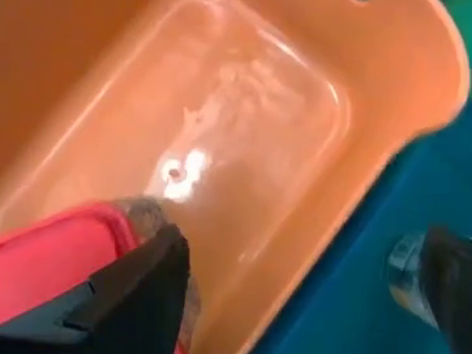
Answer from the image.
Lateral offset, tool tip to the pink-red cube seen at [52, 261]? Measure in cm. 6.6 centimeters to the left
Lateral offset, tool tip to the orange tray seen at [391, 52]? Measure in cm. 4.2 centimeters to the right
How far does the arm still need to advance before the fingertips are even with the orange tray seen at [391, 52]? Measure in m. 0.084 meters
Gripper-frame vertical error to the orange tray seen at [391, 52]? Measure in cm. 4.3 centimeters up
